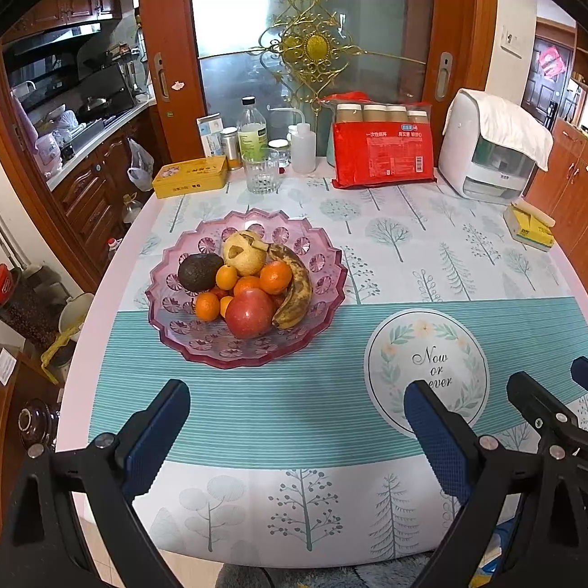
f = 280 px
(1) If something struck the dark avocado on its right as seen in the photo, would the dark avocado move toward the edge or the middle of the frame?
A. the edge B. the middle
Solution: A
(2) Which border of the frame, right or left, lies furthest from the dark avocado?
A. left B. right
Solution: B
